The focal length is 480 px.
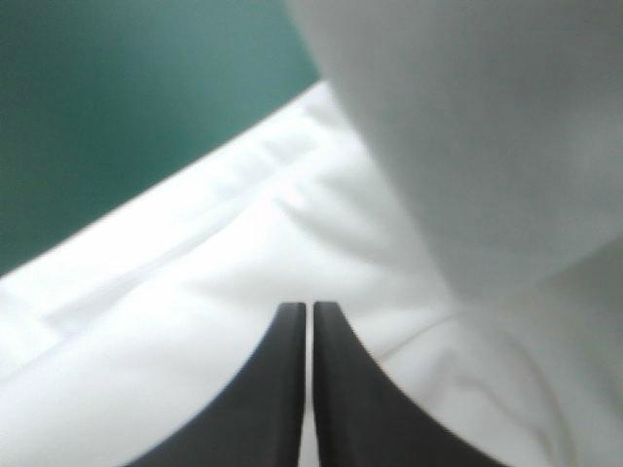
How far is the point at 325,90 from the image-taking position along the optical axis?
16.3 centimetres

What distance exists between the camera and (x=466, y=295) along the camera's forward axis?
166 millimetres

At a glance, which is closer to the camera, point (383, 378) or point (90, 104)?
point (383, 378)

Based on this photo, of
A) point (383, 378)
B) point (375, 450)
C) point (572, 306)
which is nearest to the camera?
point (375, 450)

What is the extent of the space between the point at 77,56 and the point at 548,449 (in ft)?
0.680

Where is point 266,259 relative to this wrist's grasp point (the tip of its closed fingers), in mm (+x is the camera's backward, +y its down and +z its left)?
(-46, -14, 16)

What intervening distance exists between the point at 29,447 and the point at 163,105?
132 millimetres

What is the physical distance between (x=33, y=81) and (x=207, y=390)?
4.81 inches

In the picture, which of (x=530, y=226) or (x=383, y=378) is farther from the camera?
(x=530, y=226)

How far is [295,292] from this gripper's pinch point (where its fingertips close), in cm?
4.7

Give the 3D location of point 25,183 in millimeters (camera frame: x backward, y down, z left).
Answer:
(-168, -9, 97)

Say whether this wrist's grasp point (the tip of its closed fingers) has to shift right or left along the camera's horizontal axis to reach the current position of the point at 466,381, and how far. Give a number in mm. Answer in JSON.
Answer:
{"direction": "right", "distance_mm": 52}

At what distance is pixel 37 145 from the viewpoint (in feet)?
0.547

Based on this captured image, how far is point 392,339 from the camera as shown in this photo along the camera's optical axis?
0.544ft

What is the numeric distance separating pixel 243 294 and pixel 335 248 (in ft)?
0.117

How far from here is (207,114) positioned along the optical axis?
0.164 metres

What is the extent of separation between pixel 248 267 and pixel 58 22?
105 millimetres

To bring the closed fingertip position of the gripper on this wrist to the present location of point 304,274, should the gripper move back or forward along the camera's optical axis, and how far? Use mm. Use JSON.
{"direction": "forward", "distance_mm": 46}

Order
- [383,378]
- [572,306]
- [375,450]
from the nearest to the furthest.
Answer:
[375,450] < [383,378] < [572,306]

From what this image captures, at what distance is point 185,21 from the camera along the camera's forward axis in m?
0.163

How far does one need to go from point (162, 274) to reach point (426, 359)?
96 millimetres

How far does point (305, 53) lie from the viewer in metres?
0.163

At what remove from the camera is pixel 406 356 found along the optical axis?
0.545 ft

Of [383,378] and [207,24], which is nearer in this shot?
[383,378]

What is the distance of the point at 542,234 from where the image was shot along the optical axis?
0.170 metres

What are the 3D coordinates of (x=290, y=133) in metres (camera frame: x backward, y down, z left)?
(-0.163, -0.026, 0.006)

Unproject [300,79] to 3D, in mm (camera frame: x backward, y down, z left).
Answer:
(-162, -44, 2)
